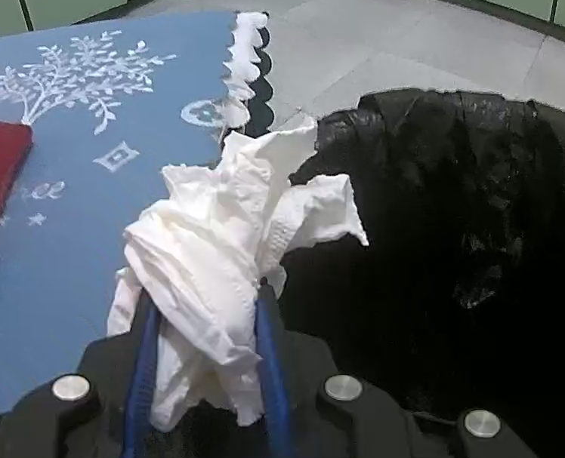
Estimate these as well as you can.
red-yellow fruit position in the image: not in this picture
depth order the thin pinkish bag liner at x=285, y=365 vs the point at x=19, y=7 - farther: thin pinkish bag liner not visible
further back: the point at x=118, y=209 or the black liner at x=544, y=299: the black liner at x=544, y=299
